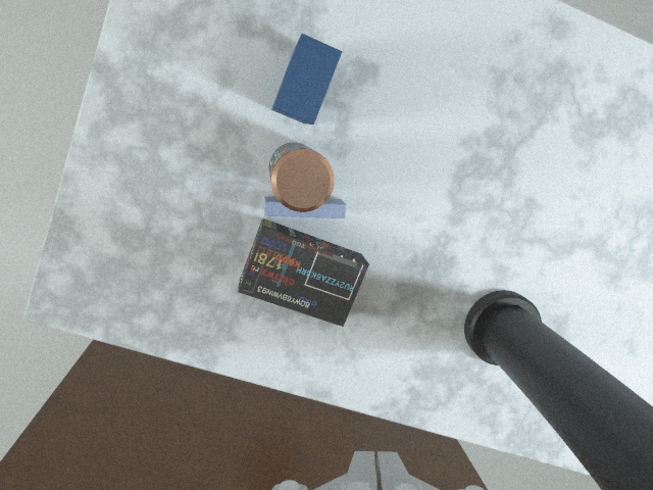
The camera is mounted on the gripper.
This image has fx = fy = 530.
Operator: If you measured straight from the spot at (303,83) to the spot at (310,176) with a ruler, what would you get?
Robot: around 8 centimetres
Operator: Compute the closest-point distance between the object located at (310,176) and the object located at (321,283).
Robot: around 4 centimetres
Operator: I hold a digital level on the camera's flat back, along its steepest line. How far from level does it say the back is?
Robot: around 15 deg
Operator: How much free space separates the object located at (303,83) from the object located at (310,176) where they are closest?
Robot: around 2 centimetres
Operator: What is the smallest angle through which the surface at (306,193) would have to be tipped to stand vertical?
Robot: around 90 deg
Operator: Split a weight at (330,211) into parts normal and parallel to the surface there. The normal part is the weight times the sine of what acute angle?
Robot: around 89 deg
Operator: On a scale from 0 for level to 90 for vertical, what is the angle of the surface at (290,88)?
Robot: around 0 deg
